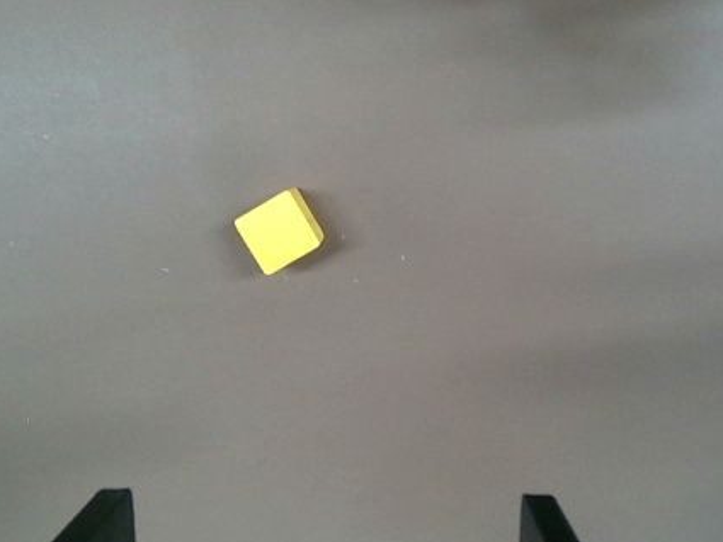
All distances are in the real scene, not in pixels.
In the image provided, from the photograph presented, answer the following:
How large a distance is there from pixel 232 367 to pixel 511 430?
251mm

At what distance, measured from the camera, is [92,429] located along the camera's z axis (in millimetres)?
587

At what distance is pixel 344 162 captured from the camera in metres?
0.54

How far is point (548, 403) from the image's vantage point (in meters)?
0.57

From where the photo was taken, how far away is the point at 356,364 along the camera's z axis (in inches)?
22.48

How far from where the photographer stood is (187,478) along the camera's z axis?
59.4 cm

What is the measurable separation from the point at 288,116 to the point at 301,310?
16.1 centimetres

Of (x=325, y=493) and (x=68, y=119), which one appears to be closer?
(x=68, y=119)

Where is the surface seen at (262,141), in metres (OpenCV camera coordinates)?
(-0.080, -0.105, 0.537)

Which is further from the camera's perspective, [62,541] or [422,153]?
[422,153]

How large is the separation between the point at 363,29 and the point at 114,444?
0.42 meters

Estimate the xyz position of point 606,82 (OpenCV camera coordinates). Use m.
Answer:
(0.197, -0.152, 0.523)

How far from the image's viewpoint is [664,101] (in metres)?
0.53

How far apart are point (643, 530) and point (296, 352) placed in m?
0.36

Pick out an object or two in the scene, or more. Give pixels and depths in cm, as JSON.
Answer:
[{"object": "yellow block", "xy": [281, 231], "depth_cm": 49.9}]

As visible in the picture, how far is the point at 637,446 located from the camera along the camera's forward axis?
580 mm

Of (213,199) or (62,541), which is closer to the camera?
(62,541)

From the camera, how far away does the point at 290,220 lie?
0.50m
